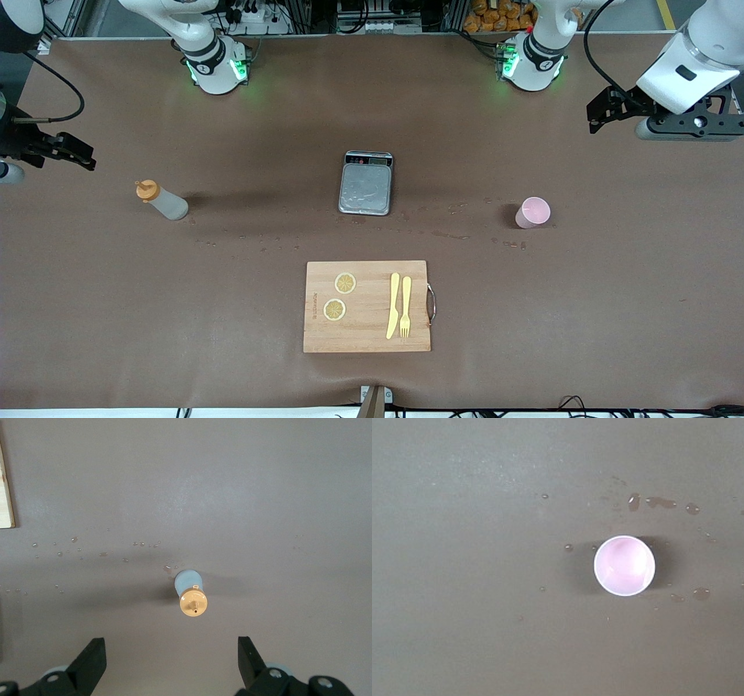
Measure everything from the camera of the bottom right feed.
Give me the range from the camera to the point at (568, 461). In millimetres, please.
around 611 mm
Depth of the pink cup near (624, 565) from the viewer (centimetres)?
around 55.4 cm
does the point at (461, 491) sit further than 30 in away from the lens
nope
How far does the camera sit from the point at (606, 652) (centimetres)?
around 64.0 cm
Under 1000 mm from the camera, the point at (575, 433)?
yep
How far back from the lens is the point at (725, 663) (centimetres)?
around 60.4 cm
